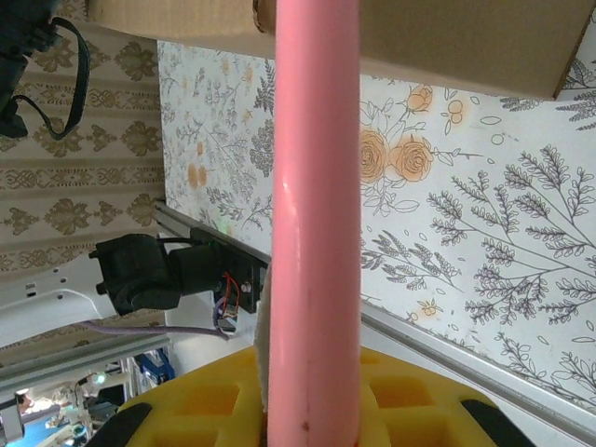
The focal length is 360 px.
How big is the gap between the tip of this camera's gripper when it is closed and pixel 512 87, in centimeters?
13.6

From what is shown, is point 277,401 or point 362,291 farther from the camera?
point 362,291

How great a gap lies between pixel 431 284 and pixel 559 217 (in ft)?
0.28

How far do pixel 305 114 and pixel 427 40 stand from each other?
3.14 inches

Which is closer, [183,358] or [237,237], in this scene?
[237,237]

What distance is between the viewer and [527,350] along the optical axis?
196mm

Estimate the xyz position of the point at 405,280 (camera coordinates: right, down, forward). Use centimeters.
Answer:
(7.4, 4.1, 25.7)

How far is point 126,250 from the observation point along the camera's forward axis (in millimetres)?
413

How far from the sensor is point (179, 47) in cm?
54.5

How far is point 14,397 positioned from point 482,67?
960 mm

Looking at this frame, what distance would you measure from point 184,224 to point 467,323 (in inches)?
19.50

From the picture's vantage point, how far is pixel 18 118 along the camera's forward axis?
0.789 feet

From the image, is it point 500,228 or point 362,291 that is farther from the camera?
point 362,291

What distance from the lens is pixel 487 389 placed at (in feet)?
0.71

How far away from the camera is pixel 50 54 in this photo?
60.2cm

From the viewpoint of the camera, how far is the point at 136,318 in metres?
0.75

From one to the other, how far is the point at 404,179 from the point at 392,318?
0.10m

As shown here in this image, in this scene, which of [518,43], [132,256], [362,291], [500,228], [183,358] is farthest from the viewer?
[183,358]

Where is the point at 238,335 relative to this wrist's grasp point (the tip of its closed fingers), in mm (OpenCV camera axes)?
(-85, 117, 401)

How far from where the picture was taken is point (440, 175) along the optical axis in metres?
0.23

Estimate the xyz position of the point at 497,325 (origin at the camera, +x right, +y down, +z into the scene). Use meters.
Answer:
(0.113, 0.059, 0.207)

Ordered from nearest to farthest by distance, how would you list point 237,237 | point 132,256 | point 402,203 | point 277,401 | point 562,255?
point 277,401 < point 562,255 < point 402,203 < point 132,256 < point 237,237

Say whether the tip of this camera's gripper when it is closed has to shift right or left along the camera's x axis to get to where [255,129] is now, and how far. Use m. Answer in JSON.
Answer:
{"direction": "left", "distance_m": 0.050}

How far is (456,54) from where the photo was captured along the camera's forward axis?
12.2 centimetres

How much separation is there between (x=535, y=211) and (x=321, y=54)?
17.6 cm

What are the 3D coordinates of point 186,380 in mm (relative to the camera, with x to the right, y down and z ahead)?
(-23, 32, 73)

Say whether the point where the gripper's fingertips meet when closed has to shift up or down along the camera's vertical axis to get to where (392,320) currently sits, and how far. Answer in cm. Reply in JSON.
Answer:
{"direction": "down", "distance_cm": 3.7}
